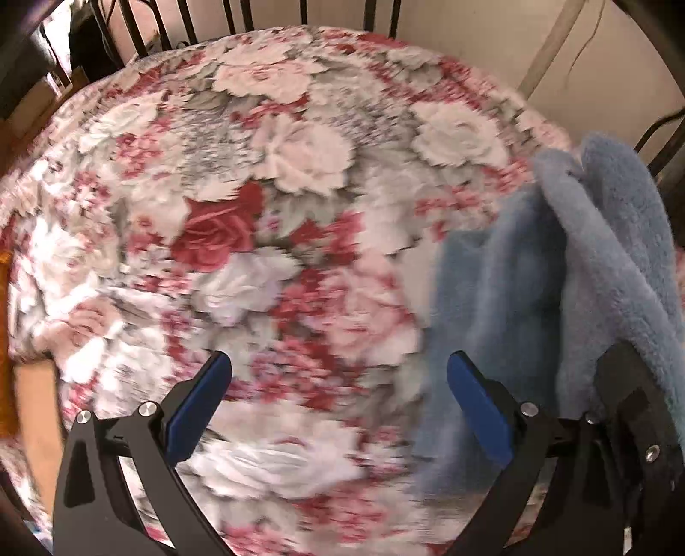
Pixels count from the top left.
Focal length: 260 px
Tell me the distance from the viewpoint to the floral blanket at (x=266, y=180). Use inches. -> around 7.4 inches
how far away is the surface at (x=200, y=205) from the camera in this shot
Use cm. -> around 18.0 centimeters
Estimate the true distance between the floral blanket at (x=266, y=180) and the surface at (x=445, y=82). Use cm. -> around 23.9 centimeters
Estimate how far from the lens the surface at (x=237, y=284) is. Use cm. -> around 17.6 centimeters
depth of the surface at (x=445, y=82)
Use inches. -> around 8.8 inches
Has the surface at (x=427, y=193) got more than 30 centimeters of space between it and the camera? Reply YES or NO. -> NO
